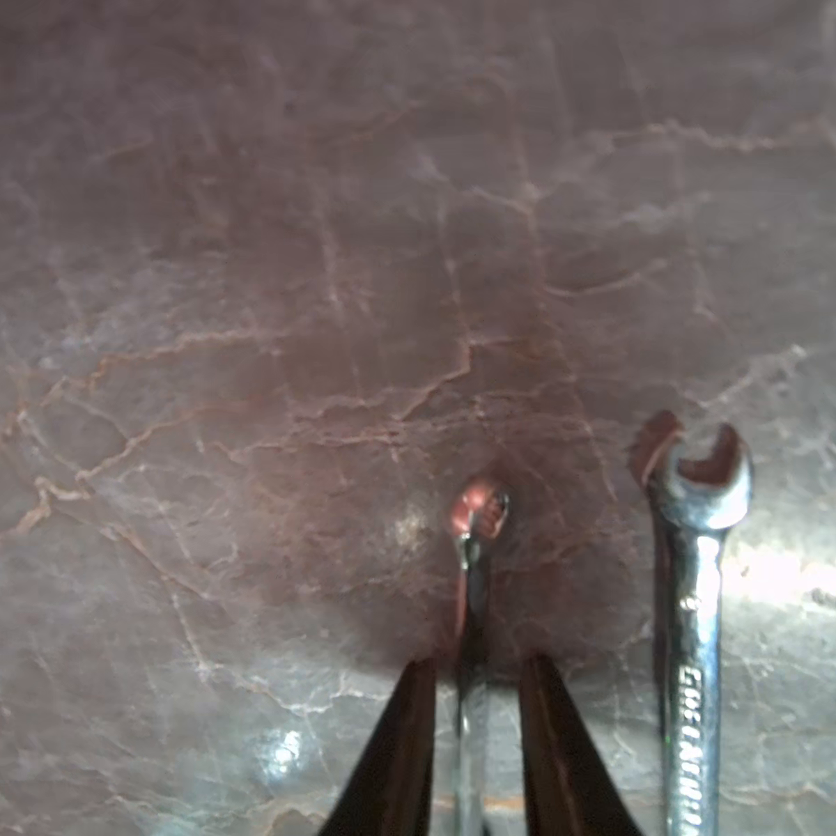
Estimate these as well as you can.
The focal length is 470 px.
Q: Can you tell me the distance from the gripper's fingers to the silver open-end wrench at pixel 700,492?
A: Roughly 0.055m.
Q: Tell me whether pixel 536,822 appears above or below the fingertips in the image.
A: Below.
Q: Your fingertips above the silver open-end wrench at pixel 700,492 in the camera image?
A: No.
